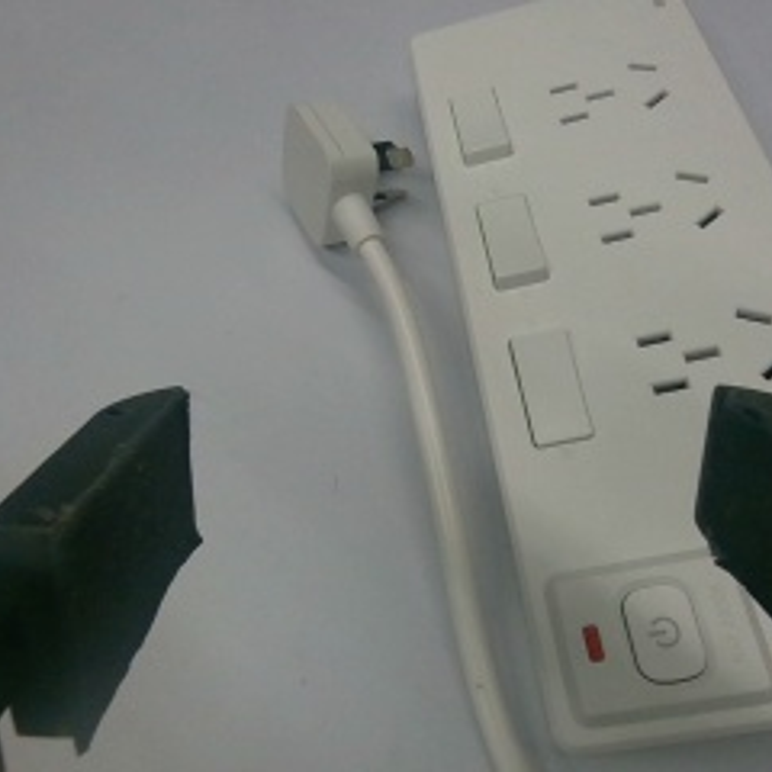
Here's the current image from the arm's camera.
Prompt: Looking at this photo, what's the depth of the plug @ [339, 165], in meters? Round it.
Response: approximately 0.20 m

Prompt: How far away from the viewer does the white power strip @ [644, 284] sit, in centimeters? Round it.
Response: approximately 17 cm

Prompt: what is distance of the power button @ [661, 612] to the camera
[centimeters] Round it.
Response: approximately 14 cm

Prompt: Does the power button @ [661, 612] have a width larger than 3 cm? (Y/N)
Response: N

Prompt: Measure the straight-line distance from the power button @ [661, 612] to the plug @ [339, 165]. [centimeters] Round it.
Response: approximately 14 cm

